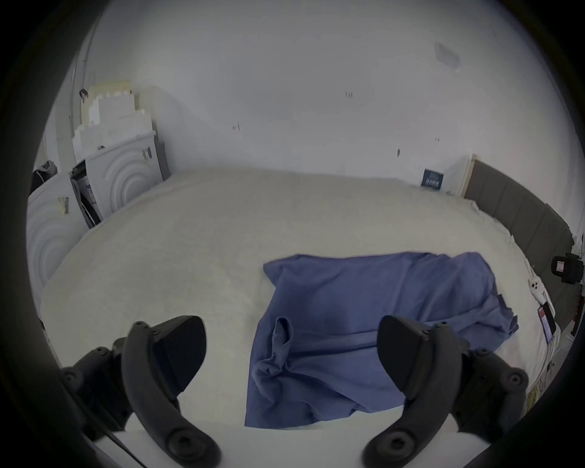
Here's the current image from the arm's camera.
**What distance is the spot at x=360, y=274 from the camera at, in cm? No need to be exact.**
33 cm

**How far are the spot at x=360, y=274 and the spot at x=191, y=242 from each other, in cm? No need to be exact.**
42 cm

**Range to the spot at x=240, y=311, in cm? No need to be exact.**
27 cm

**Looking at this photo, what's the depth of the spot at x=367, y=226, in cm? No need to be exact.**
49 cm

**Length of the straight line joining the spot at x=240, y=311 and the spot at x=367, y=226, in cm? No need to be exact.**
41 cm

**how far away is the spot at x=198, y=242 from the camera in this shot
Measure in cm. No need to be exact.**
41 cm

**I'm checking: the spot at x=191, y=242 further than 90 cm from the camera? Yes or no?**
no

**quick q: the spot at x=239, y=92 farther from cam than the spot at x=428, y=225? Yes or no?**
yes

